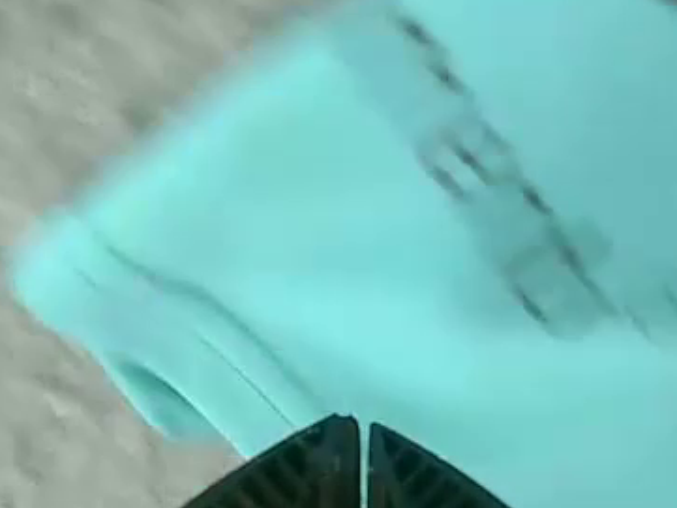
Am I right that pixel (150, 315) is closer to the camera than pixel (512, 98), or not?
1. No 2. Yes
1
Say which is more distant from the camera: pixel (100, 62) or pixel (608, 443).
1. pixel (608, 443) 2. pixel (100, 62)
1
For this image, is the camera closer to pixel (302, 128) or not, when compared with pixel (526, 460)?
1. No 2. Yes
2
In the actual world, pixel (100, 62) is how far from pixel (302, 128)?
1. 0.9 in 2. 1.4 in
2
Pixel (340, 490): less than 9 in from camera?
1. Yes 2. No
1
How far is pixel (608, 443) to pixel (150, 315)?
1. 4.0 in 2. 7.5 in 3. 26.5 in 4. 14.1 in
1
